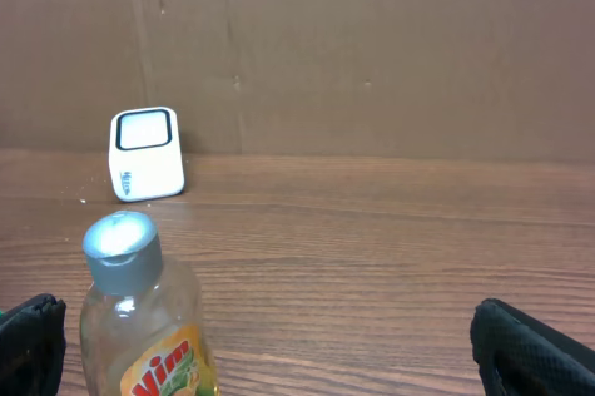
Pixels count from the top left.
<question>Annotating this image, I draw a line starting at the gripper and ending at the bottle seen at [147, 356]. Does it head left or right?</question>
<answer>left</answer>
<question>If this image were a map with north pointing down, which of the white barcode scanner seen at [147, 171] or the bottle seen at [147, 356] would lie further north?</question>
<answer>the bottle</answer>
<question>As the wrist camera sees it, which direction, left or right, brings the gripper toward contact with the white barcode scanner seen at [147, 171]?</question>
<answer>left</answer>
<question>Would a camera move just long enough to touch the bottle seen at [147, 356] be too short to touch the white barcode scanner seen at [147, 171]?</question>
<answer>yes</answer>
